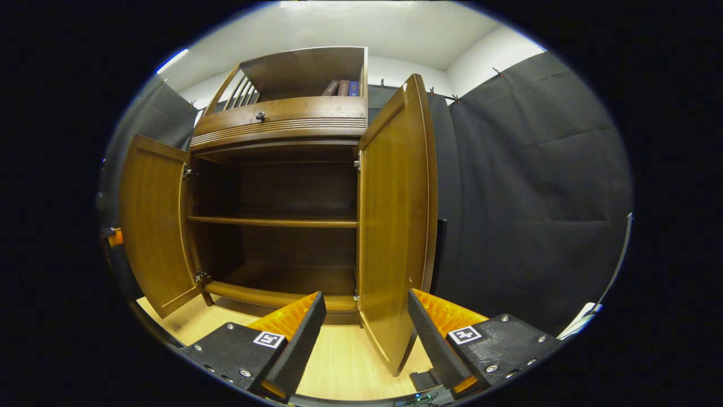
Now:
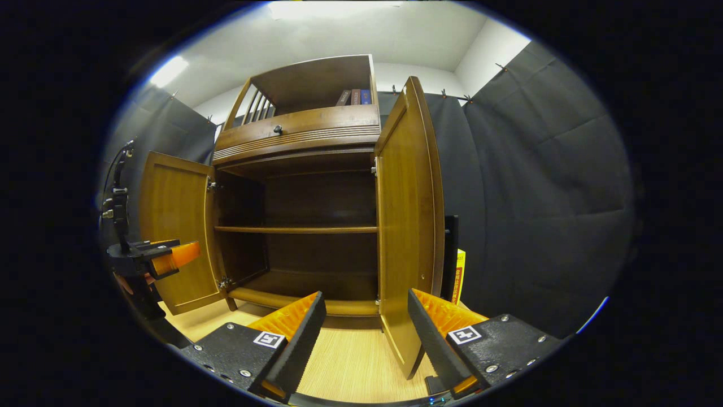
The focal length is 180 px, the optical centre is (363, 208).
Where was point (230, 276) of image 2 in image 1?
[205, 269]
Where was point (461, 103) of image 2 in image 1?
[447, 102]
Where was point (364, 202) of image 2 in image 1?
[342, 194]
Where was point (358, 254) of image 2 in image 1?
[335, 248]
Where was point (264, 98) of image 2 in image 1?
[250, 84]
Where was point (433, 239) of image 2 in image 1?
[425, 242]
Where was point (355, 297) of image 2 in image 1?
[332, 292]
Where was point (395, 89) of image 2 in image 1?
[384, 83]
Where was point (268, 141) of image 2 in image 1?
[249, 127]
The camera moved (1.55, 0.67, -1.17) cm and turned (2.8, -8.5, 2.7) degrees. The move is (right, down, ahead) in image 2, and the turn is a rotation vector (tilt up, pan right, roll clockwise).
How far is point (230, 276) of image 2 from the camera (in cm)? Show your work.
Same point in image 1: (205, 269)
Lens distortion: too large to triangulate
Estimated depth ≈ 50.5 cm
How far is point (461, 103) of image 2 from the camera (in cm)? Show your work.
Same point in image 1: (447, 102)
Lens distortion: too large to triangulate
Estimated depth ≈ 103.9 cm
